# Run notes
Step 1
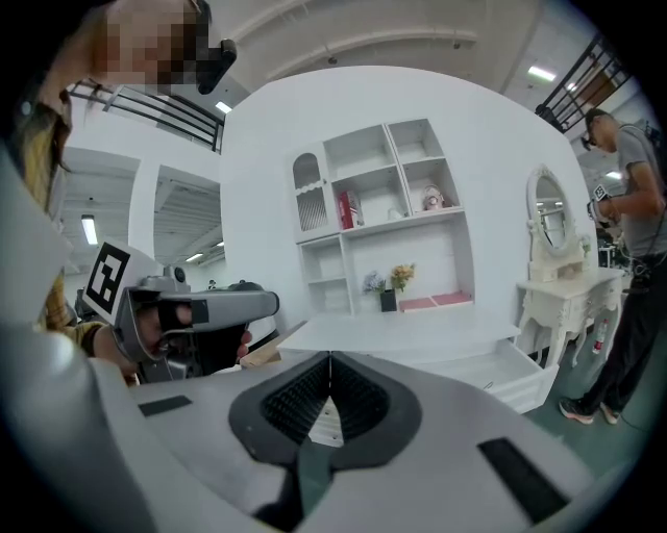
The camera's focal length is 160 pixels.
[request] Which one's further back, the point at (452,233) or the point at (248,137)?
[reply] the point at (248,137)
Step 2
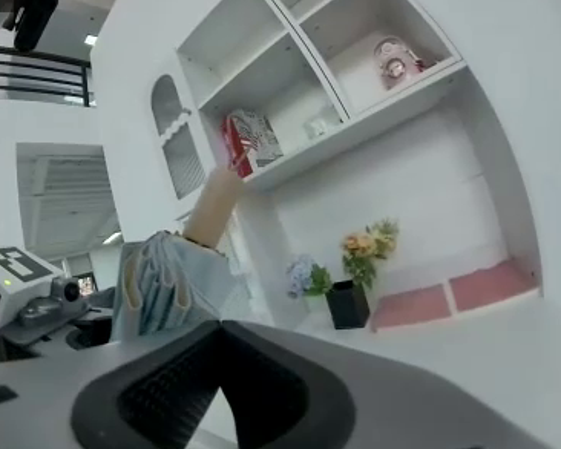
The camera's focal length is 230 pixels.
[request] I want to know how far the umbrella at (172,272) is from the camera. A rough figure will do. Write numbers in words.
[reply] one hundred sixteen millimetres
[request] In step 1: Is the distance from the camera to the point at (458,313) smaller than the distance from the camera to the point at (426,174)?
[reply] yes
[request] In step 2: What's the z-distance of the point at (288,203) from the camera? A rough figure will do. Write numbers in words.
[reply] eight hundred seventy-one millimetres
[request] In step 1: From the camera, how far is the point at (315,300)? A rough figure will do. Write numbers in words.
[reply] one thousand nineteen millimetres
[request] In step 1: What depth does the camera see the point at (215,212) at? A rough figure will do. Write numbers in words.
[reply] two thousand four hundred fifty-two millimetres
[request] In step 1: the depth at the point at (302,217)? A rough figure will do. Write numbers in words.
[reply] nine hundred twenty-one millimetres
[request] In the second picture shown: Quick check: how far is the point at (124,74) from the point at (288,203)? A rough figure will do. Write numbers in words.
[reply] one thousand six hundred nine millimetres
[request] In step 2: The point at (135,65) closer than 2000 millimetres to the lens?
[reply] yes
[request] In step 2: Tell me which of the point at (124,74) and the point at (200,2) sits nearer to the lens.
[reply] the point at (200,2)
